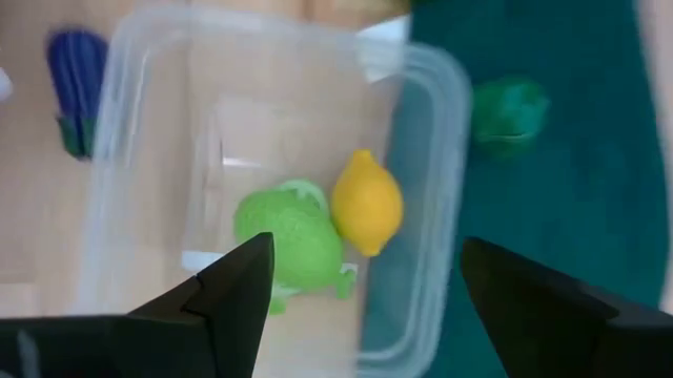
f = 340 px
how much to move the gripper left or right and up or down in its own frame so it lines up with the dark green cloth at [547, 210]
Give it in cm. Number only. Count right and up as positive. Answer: (14.3, -4.3)
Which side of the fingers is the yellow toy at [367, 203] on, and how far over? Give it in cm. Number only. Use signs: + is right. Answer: 0.9
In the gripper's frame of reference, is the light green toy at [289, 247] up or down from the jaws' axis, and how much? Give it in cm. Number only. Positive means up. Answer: -3.6
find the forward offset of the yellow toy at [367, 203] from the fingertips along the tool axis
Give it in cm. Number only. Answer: 8.4
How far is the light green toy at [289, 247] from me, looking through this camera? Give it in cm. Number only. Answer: 18.2
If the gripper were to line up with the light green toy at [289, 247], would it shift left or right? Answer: left
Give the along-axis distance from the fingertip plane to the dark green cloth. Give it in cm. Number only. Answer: 12.9
